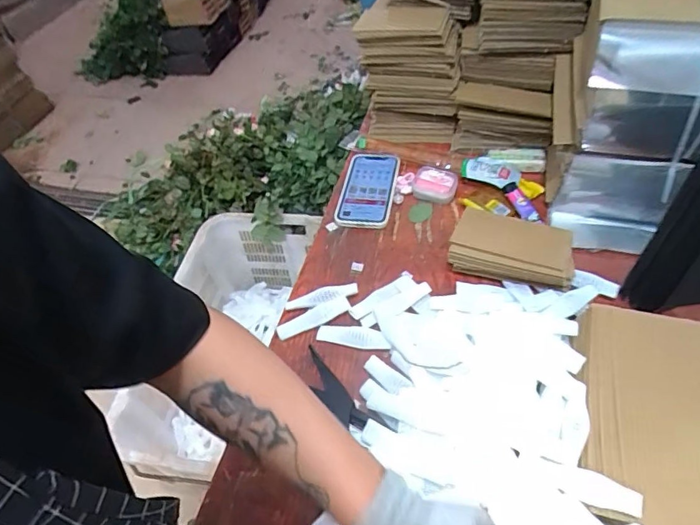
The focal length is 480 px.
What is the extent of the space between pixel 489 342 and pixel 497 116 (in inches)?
14.56

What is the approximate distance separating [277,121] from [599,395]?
205.1 cm

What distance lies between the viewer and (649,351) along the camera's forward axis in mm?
457

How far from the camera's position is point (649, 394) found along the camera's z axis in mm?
439

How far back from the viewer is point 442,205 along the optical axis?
2.335 feet

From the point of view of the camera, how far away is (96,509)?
234 mm

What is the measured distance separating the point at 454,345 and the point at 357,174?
13.72 inches

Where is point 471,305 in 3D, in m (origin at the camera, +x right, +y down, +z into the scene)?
(0.140, 0.049, 0.550)

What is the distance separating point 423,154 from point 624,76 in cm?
31.5

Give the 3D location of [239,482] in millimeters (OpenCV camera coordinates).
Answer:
(-109, 217, 483)

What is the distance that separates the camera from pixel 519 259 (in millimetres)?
576

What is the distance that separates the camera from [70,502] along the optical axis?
22.1cm

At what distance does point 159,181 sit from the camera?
205.4cm

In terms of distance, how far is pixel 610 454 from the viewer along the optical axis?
0.421 m

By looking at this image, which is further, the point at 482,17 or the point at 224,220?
the point at 224,220

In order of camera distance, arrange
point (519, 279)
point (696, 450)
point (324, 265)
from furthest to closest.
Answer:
point (324, 265)
point (519, 279)
point (696, 450)

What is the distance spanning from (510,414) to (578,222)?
12.74 inches

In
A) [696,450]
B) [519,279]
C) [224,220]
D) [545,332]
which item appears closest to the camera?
[696,450]

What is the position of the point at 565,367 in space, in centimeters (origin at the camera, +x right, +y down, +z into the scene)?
(21.3, 10.4, 47.1)

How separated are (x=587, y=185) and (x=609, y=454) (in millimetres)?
368

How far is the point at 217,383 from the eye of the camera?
35.1 cm

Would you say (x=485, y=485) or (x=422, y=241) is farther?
(x=422, y=241)

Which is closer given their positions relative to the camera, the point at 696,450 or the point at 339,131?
the point at 696,450
